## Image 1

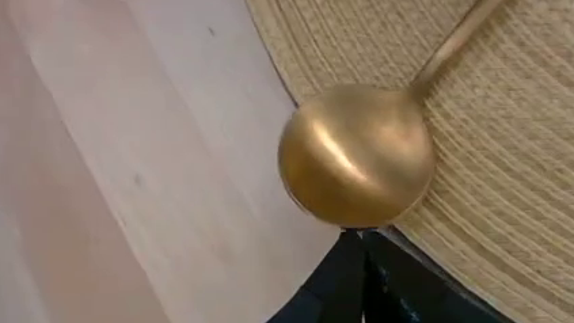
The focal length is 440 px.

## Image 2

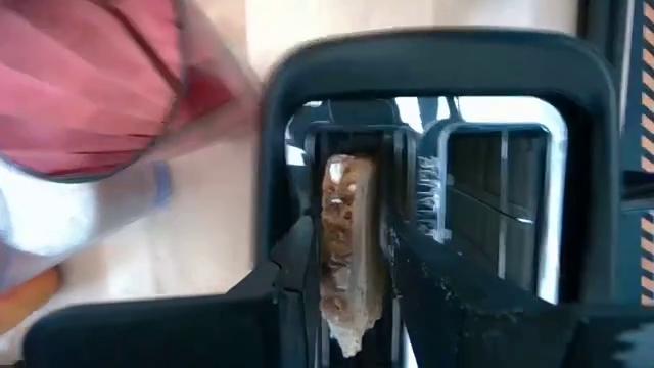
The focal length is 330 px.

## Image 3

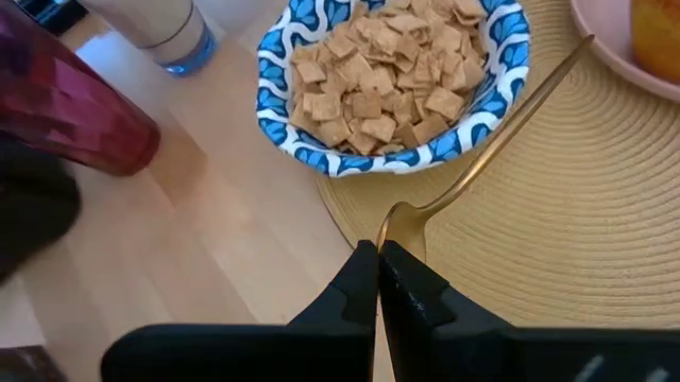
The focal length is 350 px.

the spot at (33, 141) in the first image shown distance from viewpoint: 17.9 cm.
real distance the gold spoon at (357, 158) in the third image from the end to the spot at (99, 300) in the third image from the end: 11.6 cm.
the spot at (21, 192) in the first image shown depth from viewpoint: 18.1 cm.
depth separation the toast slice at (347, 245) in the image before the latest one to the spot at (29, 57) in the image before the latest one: 3.1 cm.
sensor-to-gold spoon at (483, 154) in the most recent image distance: 23.6 cm.
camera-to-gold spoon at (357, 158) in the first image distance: 10.4 cm.
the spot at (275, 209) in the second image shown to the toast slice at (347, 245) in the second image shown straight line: 2.5 cm.
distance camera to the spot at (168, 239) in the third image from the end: 15.3 cm.
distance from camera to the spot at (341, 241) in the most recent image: 24.5 cm.
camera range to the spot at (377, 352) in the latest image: 21.3 cm.
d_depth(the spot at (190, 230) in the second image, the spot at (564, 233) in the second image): 17.3 cm.
